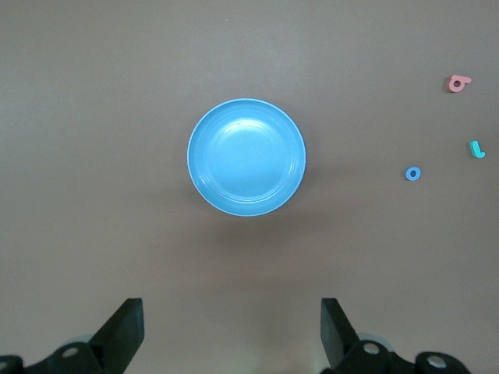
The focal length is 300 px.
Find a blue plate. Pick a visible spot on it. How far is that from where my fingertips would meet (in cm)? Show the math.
Where the fingertips would meet: pixel (232, 304), depth ≈ 16.4 cm
Blue plate: pixel (246, 147), depth ≈ 51.5 cm
Ahead = object depth - fingertip depth = 51.5 - 16.4 = 35.1 cm
Right of the fingertips ≈ 0.2 cm
Down from the fingertips ≈ -13.5 cm
Total distance = √(ahead² + right² + down²) = √(35.1² + 0.2² + (-13.5)²) = 37.6 cm
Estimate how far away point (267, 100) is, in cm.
50.3
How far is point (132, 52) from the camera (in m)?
0.488
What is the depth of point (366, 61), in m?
0.484
